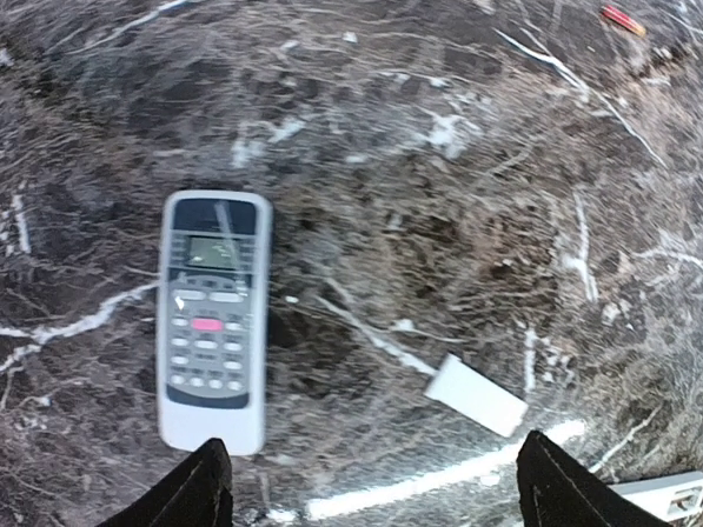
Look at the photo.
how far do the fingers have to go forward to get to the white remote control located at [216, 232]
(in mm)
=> 110 mm or so.
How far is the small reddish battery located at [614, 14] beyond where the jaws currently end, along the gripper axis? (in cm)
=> 26.4 cm or so.
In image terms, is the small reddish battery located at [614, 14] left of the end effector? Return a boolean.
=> false
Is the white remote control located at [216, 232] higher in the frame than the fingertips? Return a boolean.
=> True.
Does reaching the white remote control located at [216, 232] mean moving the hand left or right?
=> Left, that's it.
